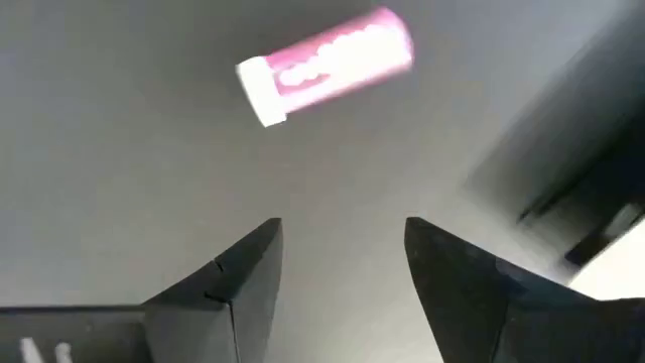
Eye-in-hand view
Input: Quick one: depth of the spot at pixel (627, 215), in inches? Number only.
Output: 6.8
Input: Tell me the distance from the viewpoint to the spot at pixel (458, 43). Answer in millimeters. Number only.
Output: 149
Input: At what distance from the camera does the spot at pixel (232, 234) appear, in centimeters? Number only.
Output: 17.7
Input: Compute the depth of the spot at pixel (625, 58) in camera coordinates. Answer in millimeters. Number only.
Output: 166
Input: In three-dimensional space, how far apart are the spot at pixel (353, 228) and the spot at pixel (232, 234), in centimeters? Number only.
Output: 6.7
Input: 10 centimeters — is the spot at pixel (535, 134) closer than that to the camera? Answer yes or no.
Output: no
